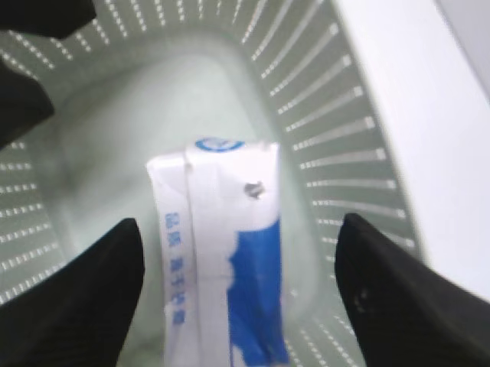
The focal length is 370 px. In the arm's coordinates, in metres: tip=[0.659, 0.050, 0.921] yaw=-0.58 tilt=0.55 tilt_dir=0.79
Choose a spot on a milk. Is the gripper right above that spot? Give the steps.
Milk: at (218, 230)
Going straight down, the gripper lands at: (242, 248)
Gap right in the image ≈ -0.009 m
Gap up in the image ≈ 0.006 m
Image right, in the arm's axes = (cos(yaw), sin(yaw)) = (cos(-0.58), sin(-0.58)) = (0.836, -0.548)
Image up, in the arm's axes = (-sin(yaw), cos(yaw)) = (0.548, 0.836)
Move = gap right * image right + gap up * image up = -0.009 * (0.836, -0.548) + 0.006 * (0.548, 0.836) = (-0.004, 0.010) m
New position = tip + move = (0.659, 0.050) + (-0.004, 0.010) = (0.655, 0.060) m
Length of the move = sqrt((-0.004)^2 + 0.010^2) = 0.011 m
Lined up (within 0.02 m)? 0.011 < 0.02, so yes
